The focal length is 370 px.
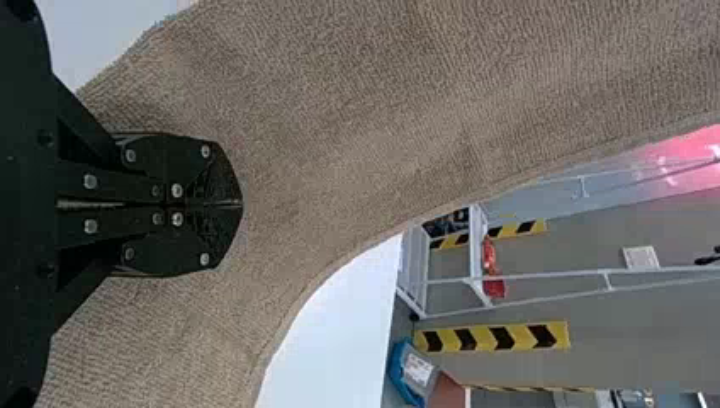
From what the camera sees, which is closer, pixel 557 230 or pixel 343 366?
pixel 343 366

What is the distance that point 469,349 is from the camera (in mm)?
1943

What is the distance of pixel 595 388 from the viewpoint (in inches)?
82.46

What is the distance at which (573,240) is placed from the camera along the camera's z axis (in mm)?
1962

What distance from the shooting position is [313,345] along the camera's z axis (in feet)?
0.914

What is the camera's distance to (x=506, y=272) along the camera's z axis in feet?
6.745

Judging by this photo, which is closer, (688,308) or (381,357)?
(381,357)

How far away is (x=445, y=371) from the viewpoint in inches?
91.31

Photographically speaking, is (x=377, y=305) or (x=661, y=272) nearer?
(x=377, y=305)

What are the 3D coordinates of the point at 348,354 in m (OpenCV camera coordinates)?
(-0.014, 0.128, 0.311)

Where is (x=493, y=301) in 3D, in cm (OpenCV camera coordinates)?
(66.4, 51.6, 191.0)

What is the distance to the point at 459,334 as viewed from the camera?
77.67 inches

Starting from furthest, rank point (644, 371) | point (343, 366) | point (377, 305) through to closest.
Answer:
point (644, 371), point (377, 305), point (343, 366)

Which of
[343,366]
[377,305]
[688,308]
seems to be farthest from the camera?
[688,308]

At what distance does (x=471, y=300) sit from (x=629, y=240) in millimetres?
830

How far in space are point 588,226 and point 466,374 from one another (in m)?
1.160

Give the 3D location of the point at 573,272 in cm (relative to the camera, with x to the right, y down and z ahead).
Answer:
(87.1, 29.5, 153.8)

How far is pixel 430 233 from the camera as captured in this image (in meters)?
2.526

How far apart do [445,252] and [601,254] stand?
2.798ft

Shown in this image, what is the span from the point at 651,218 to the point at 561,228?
16.00 inches

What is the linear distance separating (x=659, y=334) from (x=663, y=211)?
62.2 cm

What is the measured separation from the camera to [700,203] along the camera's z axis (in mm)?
1740

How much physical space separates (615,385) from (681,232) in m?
0.917
